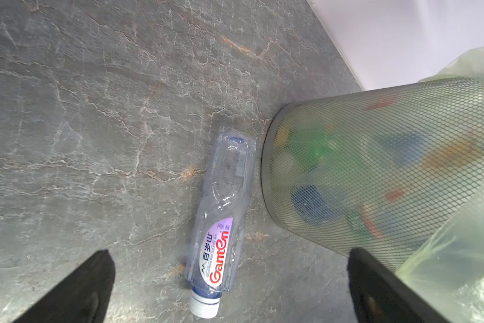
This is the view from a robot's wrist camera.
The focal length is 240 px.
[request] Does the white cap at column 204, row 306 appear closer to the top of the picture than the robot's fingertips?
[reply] No.
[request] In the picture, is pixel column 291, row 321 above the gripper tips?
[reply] No.
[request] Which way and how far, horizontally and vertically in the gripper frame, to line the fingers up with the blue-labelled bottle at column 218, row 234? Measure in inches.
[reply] The gripper should go 0.2 in left and 4.4 in down.
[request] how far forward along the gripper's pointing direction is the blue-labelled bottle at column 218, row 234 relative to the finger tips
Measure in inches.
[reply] Looks like 4.4 in.
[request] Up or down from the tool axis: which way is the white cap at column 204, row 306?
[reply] For pointing at the white cap at column 204, row 306, the required vertical shift in the tool frame is down.
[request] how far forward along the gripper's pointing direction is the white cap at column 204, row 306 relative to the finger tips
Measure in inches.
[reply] Looks like 3.2 in.
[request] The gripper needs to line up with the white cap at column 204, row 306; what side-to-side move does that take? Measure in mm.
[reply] Looks like 20 mm left.
